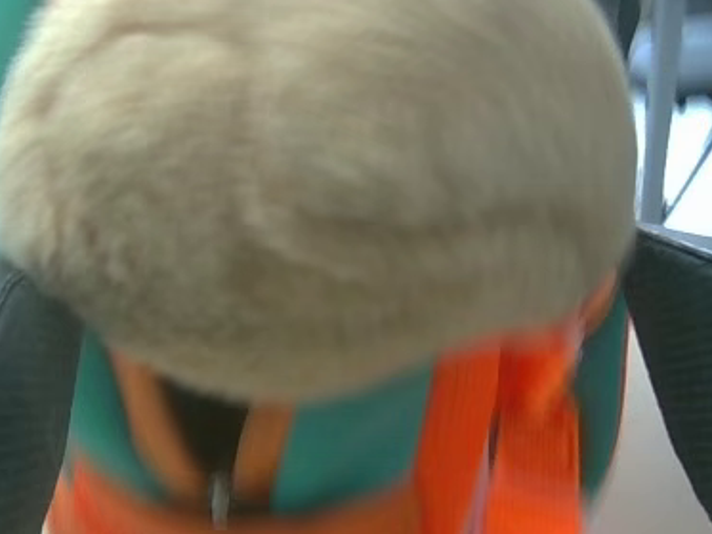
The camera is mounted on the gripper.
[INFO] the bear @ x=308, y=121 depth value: 6.7 centimetres
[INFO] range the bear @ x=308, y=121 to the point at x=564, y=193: 2.9 centimetres
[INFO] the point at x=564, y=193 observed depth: 8.1 centimetres
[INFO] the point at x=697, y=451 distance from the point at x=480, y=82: 4.7 centimetres
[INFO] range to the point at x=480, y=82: 7.1 centimetres
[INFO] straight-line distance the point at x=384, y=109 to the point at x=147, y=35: 2.5 centimetres
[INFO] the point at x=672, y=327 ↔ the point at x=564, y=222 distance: 1.8 centimetres
